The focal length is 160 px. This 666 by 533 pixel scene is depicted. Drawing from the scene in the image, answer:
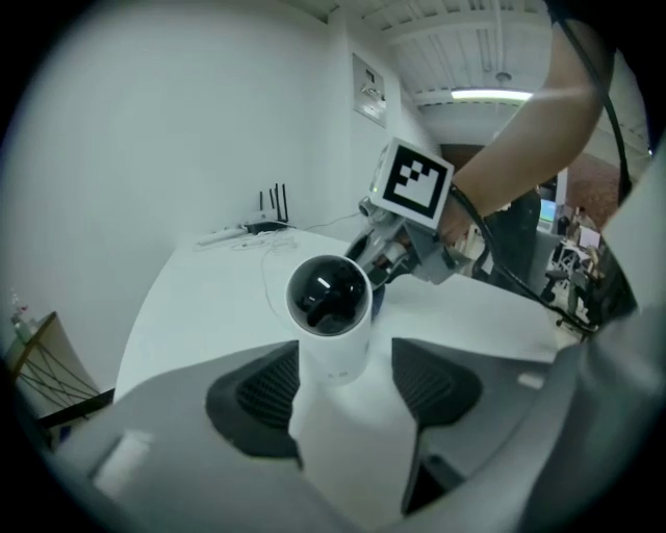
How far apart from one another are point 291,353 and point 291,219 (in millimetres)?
1071

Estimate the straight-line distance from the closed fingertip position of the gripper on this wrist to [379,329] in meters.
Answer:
0.099

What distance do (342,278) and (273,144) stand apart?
1.090m

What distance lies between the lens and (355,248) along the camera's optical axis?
0.234m

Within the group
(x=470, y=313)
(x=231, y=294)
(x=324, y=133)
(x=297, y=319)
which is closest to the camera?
(x=297, y=319)

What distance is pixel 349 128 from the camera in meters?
0.877

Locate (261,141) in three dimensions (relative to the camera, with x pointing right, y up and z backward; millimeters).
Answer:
(-457, 733, -737)

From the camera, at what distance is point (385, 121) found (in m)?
1.094

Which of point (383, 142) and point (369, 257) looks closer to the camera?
point (369, 257)

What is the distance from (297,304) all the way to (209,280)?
343 mm

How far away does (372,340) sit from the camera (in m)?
0.176

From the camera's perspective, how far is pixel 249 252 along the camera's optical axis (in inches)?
18.38

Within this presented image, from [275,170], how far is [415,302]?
1.041 m

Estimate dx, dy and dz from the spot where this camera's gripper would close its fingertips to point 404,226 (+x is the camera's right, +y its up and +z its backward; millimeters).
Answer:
(52, 88, -26)

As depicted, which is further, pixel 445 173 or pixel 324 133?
pixel 324 133

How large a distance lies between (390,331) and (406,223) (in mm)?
135

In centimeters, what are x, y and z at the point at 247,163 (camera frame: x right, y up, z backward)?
(-52.4, 57.5, -73.6)

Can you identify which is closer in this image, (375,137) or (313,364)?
(313,364)

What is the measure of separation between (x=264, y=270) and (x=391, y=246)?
0.305 m

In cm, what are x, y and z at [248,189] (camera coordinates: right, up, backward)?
(-52.7, 43.3, -79.3)

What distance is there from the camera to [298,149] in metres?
0.901

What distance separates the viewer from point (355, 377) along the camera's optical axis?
132mm

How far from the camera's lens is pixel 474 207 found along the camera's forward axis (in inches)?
5.43

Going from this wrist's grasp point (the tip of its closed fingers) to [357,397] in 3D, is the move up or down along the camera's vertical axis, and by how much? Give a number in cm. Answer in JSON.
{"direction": "down", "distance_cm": 6.9}

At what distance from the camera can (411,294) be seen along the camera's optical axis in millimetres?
255

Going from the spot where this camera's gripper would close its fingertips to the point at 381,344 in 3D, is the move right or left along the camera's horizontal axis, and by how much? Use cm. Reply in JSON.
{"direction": "right", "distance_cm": 4.3}

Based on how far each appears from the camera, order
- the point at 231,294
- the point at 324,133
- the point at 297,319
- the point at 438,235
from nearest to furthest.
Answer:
the point at 297,319 → the point at 438,235 → the point at 231,294 → the point at 324,133
